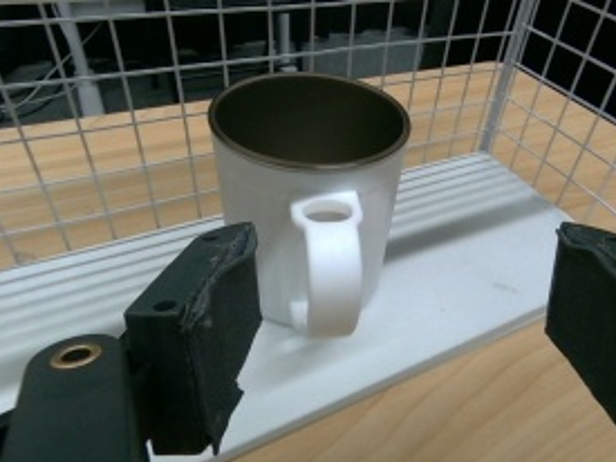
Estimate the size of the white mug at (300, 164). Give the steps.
True size ≈ 12.4 cm
Opposite edges: (269, 319), (318, 77)
Apparent size = √((318 − 269)² + (319 − 77)²) = 247 px
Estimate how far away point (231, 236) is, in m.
0.101
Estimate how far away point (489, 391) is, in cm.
25.8
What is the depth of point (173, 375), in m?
0.076
